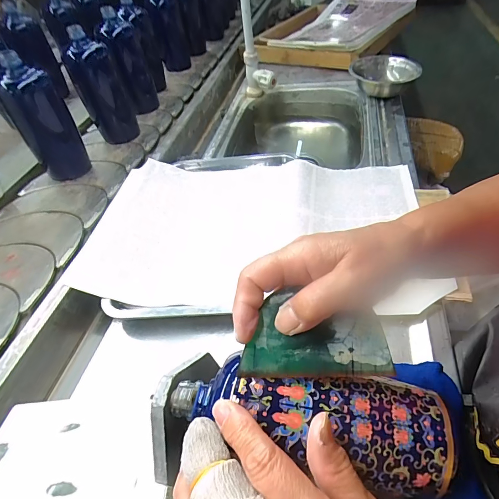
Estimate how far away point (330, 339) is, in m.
0.21
